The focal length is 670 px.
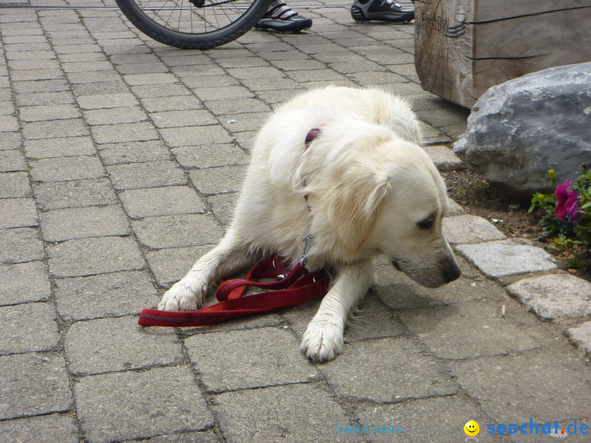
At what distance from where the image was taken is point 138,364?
2490mm

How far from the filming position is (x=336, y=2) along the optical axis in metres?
9.47

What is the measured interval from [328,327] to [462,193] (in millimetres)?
1836

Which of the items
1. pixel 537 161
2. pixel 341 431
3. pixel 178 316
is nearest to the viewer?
pixel 341 431

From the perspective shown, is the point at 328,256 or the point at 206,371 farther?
the point at 328,256

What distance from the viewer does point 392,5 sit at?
824 centimetres

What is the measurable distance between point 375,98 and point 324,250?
1229mm

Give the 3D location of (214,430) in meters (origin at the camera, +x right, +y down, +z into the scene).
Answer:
(-0.26, 0.67, 2.16)

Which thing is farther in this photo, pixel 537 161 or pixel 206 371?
pixel 537 161

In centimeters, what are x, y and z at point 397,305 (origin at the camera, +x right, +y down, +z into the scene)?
(46, 38, 302)

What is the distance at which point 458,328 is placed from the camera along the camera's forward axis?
2.79 m

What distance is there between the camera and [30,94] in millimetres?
5602

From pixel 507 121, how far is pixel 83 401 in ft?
8.75

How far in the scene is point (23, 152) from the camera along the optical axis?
14.8ft

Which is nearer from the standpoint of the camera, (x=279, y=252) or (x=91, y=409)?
(x=91, y=409)

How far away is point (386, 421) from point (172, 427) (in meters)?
0.69

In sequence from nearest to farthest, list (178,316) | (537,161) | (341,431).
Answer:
(341,431), (178,316), (537,161)

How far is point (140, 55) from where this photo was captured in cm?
678

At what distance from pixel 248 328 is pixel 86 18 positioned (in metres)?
6.56

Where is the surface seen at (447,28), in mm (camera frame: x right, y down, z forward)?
(1125, -1434, 5000)

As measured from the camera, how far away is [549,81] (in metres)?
3.76

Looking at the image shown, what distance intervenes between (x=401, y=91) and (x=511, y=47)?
121cm

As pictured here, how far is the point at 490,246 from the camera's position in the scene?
3.46m
